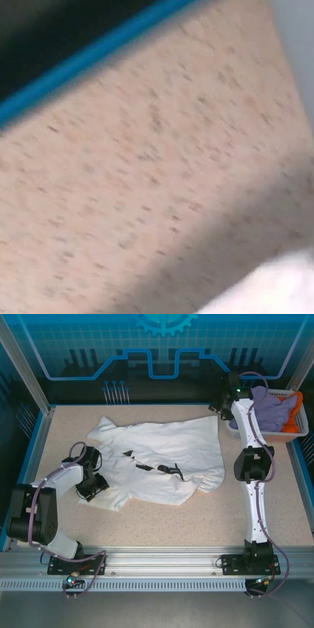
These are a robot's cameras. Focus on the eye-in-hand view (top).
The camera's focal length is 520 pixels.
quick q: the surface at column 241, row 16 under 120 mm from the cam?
no
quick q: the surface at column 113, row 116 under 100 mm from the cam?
no
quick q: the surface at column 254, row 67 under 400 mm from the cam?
yes
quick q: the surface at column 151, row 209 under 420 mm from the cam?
yes
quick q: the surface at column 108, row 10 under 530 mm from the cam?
yes
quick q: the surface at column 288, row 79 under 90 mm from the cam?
no
